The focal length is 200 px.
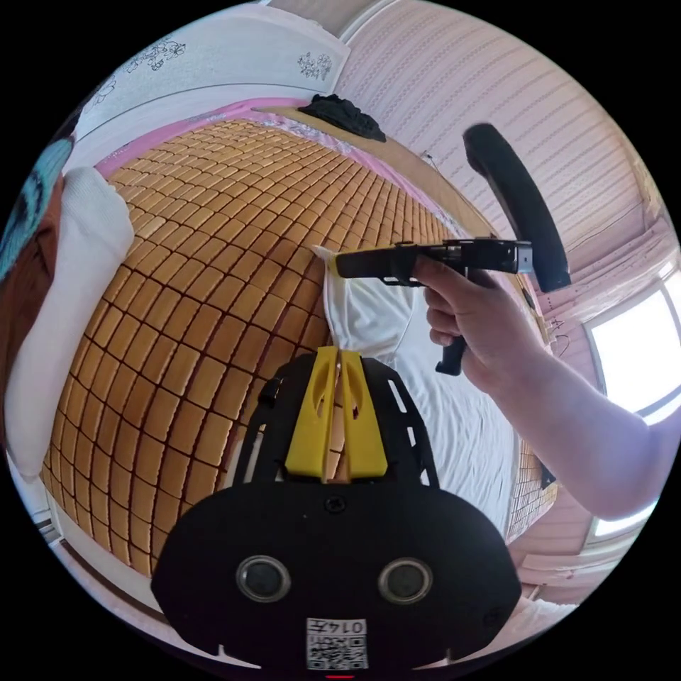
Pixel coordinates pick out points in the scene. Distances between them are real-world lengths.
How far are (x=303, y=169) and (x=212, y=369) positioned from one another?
1.278ft

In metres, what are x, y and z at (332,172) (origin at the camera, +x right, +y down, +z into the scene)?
(-0.024, -0.369, 0.326)

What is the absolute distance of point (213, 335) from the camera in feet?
0.490

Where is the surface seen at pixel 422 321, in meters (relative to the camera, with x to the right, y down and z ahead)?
(0.114, -0.037, 0.274)

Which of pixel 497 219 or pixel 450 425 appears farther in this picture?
pixel 497 219

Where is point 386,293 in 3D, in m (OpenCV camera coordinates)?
(0.056, -0.070, 0.250)

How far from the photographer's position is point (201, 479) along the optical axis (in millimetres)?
111

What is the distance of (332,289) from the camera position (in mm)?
213

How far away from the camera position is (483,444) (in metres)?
0.265

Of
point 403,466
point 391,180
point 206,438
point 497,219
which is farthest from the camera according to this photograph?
point 497,219

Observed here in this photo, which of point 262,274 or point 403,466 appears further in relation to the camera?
point 262,274

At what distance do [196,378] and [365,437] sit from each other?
0.142 m

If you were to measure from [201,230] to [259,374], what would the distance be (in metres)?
0.179

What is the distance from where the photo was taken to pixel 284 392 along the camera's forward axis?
8.5 centimetres

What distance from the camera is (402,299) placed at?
0.262m

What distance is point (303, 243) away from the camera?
0.729 ft

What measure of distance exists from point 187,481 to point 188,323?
130 millimetres

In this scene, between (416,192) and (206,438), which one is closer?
(206,438)

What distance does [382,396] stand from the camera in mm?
86

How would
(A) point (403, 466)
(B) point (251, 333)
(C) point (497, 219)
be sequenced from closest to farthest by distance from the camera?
(A) point (403, 466) < (B) point (251, 333) < (C) point (497, 219)

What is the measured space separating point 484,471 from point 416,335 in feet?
0.881

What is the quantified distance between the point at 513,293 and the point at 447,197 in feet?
1.852

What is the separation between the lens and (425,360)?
0.252 m
